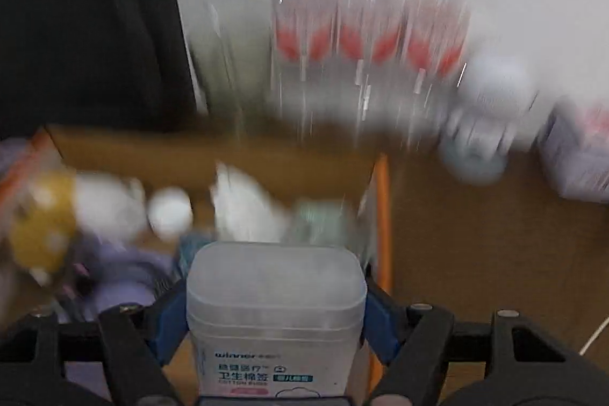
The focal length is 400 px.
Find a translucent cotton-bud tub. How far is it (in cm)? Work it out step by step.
Location: (276, 309)
Edges: (187, 318), (363, 322)
Size in pixels = √((363 − 187)² + (322 − 318)²) = 176 px
Real size ≈ 5.0 cm
Depth = focal length × real size ÷ size in pixels = 400 × 5.0 ÷ 176 = 11.4 cm
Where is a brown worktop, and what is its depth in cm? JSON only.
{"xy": [489, 236], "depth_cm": 34.6}
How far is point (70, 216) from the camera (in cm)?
32.2
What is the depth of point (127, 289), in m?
0.32
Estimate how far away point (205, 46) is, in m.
0.42
